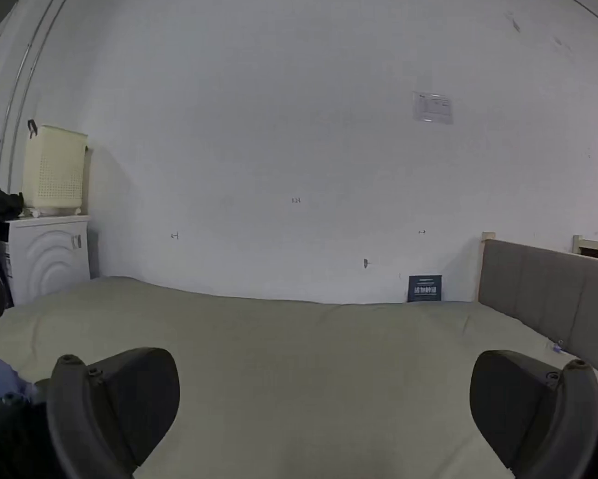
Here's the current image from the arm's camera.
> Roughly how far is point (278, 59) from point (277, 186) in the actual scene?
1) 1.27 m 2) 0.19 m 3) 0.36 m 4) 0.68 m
4
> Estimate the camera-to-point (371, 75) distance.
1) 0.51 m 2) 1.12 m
2
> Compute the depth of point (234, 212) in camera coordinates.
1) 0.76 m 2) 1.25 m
2
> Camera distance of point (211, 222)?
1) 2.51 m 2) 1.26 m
2
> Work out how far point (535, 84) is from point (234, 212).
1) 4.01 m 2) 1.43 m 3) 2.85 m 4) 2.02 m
4
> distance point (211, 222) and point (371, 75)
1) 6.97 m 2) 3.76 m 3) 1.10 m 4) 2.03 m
3
